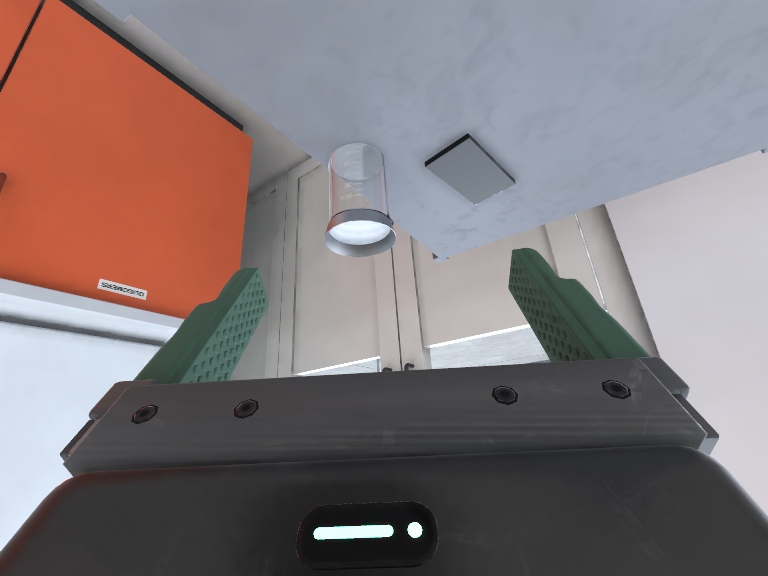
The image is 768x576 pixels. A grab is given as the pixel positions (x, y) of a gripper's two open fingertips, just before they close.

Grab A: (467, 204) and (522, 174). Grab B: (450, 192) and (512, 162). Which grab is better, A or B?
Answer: B

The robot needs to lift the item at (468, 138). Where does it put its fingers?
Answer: [[444, 187], [502, 153]]

